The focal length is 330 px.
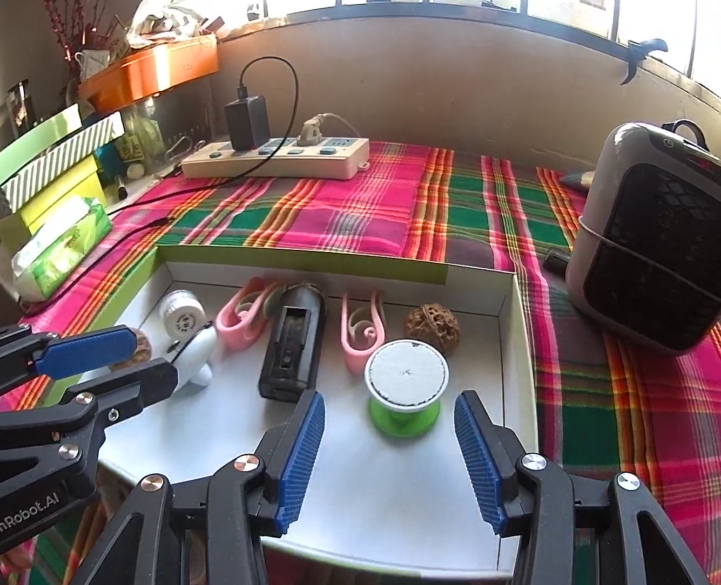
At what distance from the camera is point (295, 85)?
1.547 feet

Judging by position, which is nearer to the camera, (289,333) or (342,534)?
(342,534)

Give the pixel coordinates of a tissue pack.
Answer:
(62, 247)

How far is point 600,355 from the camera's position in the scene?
0.16 m

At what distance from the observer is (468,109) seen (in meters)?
0.42

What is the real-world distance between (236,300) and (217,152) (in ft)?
0.98

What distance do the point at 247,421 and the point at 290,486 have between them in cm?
8.6

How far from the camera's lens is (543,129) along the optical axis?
0.39m

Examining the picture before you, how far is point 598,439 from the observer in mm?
125

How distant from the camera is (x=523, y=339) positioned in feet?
0.44

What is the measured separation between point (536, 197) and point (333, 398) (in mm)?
298

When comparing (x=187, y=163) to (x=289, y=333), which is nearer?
(x=289, y=333)

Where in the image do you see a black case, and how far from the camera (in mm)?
[293,346], 157 mm

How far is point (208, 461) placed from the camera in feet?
0.44

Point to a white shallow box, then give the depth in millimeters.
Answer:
(519, 364), 136 millimeters

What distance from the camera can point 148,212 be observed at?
33.6 centimetres

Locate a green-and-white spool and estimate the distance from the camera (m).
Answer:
(406,388), 0.124 m

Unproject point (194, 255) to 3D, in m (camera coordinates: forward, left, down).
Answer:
(0.206, 0.113, -0.026)

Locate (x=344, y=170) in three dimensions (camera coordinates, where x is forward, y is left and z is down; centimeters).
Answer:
(33.5, 1.8, -12.9)

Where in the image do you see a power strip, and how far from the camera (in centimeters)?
[276, 158], 35.1 centimeters

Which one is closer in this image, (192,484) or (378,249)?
(192,484)

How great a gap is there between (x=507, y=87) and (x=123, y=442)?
21.92 inches

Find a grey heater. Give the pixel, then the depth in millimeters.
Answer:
(665,245), 120 millimeters
